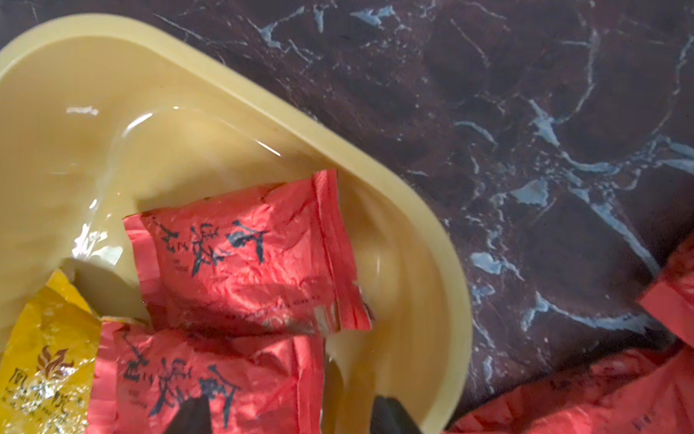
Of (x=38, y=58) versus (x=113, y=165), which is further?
(x=113, y=165)

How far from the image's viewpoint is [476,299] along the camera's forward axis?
0.590ft

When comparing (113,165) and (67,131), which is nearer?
(67,131)

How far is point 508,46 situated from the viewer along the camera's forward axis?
0.533 feet

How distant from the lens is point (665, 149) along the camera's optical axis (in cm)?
16.9

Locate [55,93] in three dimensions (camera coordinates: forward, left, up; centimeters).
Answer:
(11.6, 9.7, 3.8)

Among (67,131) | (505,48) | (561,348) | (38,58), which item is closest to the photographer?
(38,58)

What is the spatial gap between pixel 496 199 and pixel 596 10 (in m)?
0.075

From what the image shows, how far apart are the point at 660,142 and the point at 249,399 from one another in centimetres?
17.5

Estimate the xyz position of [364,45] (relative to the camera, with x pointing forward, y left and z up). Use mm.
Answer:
(162, -6, 66)

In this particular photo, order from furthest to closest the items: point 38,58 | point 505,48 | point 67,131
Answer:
point 505,48
point 67,131
point 38,58

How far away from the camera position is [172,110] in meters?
0.162

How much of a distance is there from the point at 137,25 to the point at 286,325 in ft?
0.336

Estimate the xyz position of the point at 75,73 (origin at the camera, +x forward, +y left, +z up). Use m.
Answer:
(0.115, 0.089, 0.044)

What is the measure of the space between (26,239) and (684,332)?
0.826 feet

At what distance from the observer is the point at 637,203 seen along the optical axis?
173mm

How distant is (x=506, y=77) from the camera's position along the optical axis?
164 mm

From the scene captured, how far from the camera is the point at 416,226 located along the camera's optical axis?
10.7 centimetres

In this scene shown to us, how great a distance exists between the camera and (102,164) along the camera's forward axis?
0.162 metres

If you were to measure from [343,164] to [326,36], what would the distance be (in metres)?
0.081

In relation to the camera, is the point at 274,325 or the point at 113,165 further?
the point at 113,165

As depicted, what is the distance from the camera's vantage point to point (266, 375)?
0.127 meters

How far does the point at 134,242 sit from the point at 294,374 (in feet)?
0.301
